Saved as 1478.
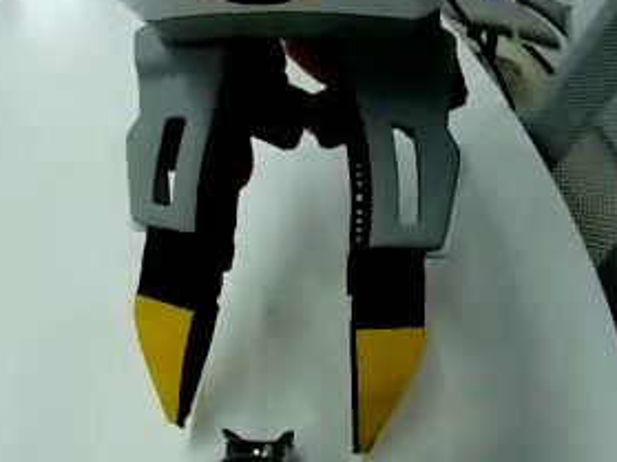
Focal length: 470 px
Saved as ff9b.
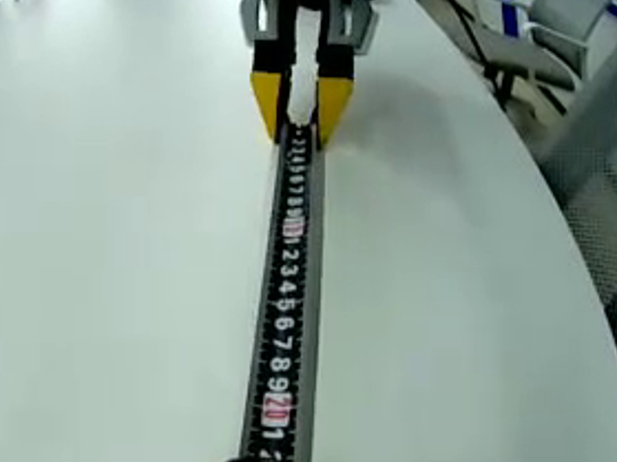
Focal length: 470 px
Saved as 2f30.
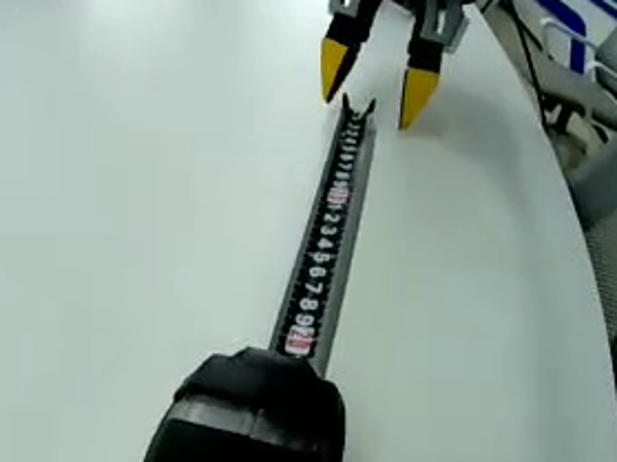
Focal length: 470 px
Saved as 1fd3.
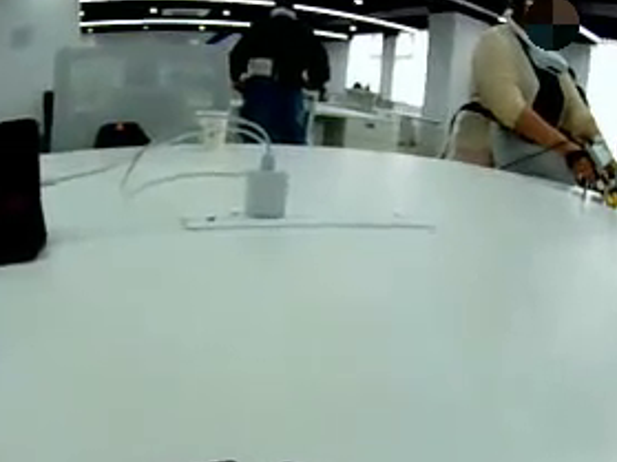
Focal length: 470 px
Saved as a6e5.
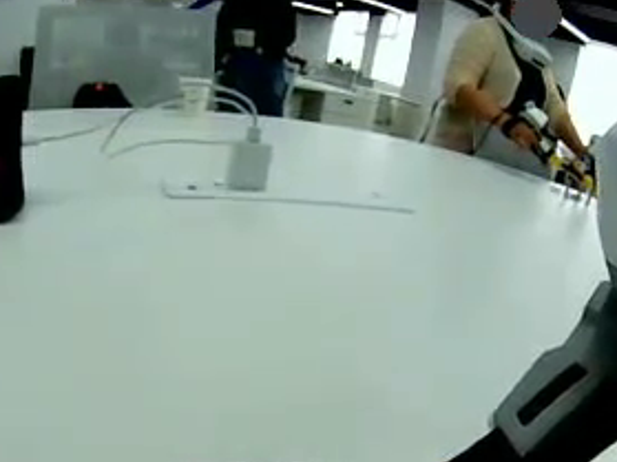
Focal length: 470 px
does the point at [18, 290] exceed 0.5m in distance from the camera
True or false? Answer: false
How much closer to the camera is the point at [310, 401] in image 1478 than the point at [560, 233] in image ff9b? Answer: 0.094m
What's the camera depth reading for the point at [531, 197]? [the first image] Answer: 0.269m
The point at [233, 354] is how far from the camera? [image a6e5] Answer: 0.244m
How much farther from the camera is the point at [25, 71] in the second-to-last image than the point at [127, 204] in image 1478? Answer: 3.736m
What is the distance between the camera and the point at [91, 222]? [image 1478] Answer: 0.248m
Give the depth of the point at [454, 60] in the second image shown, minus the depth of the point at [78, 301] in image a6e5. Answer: 0.226m
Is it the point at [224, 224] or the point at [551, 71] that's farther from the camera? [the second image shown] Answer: the point at [551, 71]
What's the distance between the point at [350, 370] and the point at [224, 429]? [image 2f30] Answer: 0.124m
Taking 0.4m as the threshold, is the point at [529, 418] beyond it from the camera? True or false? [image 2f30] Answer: false
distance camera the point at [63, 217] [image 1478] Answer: 0.252m
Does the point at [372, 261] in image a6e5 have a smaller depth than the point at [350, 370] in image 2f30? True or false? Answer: false
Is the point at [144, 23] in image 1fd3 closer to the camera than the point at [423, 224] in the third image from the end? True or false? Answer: false
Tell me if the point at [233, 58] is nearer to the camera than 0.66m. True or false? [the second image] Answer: true
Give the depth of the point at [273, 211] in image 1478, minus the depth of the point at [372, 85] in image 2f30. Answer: -0.166m
